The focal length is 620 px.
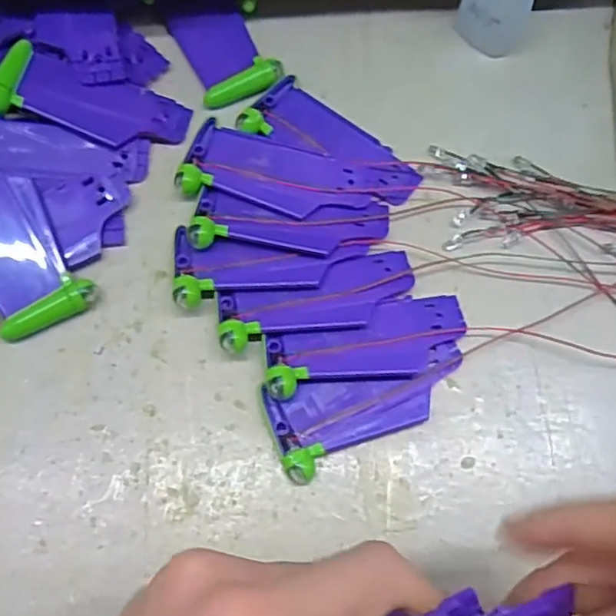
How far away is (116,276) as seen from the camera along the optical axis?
28.6 centimetres

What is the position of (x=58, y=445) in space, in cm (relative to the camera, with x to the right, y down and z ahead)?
(-10.5, 5.8, 25.9)

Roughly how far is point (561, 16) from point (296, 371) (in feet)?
0.838

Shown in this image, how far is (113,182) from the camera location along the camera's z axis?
292mm

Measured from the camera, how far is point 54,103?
0.296 metres

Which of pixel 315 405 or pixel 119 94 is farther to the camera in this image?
pixel 119 94

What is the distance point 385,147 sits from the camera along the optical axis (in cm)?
31.0

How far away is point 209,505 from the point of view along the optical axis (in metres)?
0.253

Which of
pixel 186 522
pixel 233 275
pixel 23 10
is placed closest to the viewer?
pixel 186 522

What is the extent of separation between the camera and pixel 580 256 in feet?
0.957

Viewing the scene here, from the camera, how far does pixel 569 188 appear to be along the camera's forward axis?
11.80 inches

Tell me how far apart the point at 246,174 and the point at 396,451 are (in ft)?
0.481

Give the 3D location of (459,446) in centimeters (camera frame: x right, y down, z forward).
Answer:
(6.5, 6.0, 26.5)

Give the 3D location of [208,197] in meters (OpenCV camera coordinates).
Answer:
(-0.047, -0.053, 0.292)

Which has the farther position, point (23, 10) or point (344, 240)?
point (23, 10)

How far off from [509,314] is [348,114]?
0.130m

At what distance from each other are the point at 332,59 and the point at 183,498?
23.4 cm

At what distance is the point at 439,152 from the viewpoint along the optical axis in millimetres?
311

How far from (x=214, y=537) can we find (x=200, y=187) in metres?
0.157

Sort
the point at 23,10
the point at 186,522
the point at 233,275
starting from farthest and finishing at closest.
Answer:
the point at 23,10, the point at 233,275, the point at 186,522

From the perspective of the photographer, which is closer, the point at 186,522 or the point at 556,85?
the point at 186,522

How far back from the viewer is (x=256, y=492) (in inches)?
10.06

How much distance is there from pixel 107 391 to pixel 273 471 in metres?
0.081
